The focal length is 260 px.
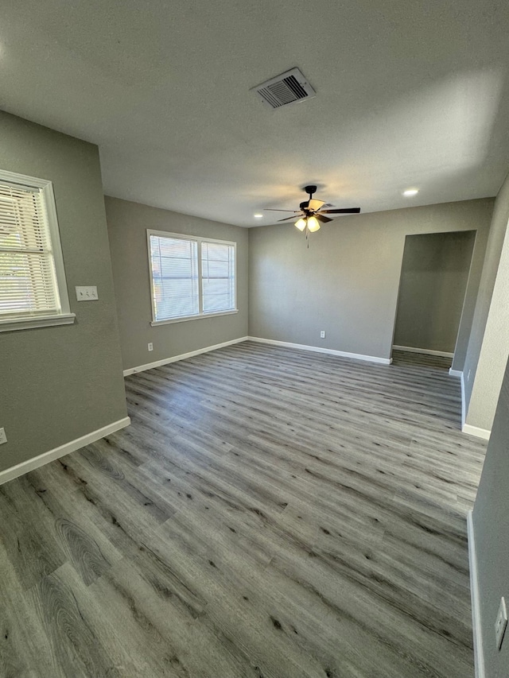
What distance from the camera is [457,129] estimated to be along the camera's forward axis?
1945 mm

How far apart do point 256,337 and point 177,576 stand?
5.26 meters

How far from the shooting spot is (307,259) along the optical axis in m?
5.33

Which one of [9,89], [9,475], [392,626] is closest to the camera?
[392,626]

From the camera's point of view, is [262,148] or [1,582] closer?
[1,582]

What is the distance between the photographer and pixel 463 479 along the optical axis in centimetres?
206

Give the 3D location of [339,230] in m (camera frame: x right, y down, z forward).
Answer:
(1.57, -1.99, 4.86)

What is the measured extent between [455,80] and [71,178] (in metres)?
2.67

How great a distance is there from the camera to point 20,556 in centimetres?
147

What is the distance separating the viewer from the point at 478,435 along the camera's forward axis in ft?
8.64

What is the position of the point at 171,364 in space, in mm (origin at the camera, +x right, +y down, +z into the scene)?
(-1493, 457, 4746)

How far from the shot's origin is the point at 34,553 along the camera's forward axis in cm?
149

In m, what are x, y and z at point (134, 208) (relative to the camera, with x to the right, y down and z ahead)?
(-1.78, -1.93, 3.91)

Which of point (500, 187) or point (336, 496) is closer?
point (336, 496)

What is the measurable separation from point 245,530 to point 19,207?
2707mm

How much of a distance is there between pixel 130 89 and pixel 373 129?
5.50 ft

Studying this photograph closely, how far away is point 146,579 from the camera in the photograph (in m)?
1.37

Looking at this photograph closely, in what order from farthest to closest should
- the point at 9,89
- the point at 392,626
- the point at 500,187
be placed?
the point at 500,187 → the point at 9,89 → the point at 392,626

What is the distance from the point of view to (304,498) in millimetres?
1875

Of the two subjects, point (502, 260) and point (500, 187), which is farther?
point (500, 187)

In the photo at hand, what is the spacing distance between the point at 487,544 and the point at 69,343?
9.76 feet

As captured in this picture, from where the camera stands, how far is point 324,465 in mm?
2207

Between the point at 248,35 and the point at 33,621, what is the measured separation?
2848 millimetres
